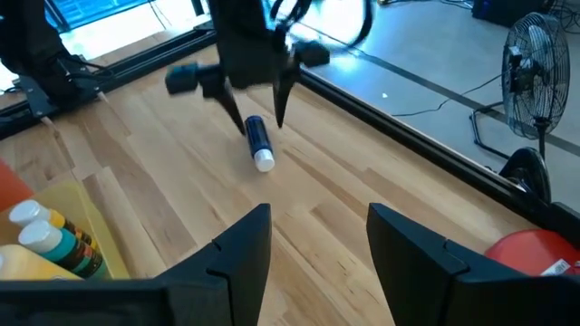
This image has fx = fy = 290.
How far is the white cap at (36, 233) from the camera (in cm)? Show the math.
True size ≈ 3.3 cm
Edge pixels: (25, 226), (54, 246)
Size in pixels = √((54 − 25)² + (246 − 226)²) = 35 px
Depth = focal length × true size / size in pixels = 290 × 3.3 / 35 = 27.3 cm
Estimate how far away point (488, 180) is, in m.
0.379
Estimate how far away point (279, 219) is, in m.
0.385
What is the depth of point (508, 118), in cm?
144.3
